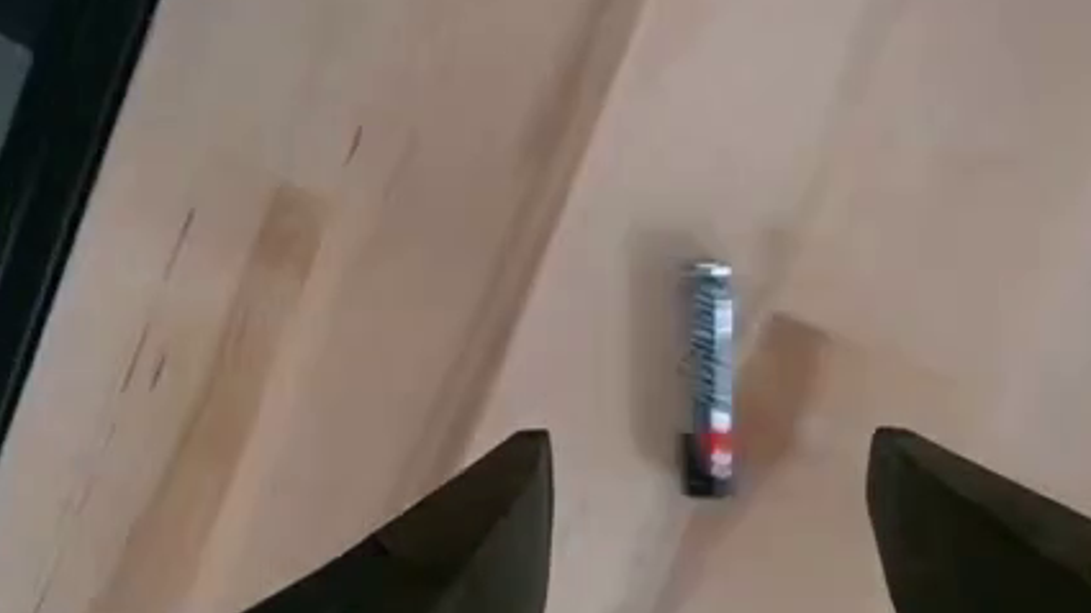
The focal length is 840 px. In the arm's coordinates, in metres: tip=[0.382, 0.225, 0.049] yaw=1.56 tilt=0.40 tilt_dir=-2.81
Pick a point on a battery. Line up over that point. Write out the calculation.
Battery: pixel (707, 445)
Where the gripper would land: (733, 429)
Error right in the picture: about -0.005 m
Error up in the picture: about -0.003 m
Picture right, in the arm's axes = (cos(yaw), sin(yaw)) = (cos(1.56), sin(1.56)) = (0.011, 1.000)
Picture up, in the arm's axes = (-sin(yaw), cos(yaw)) = (-1.000, 0.011)
Move = error right * picture right + error up * picture up = -0.005 * (0.011, 1.000) + (-0.003) * (-1.000, 0.011) = (0.003, -0.005) m
Goal = tip + move = (0.382, 0.225) + (0.003, -0.005) = (0.385, 0.220) m
Length of the move = sqrt(0.003^2 + (-0.005)^2) = 0.006 m
Already lined up (within 0.02 m)? 0.006 < 0.02, so yes
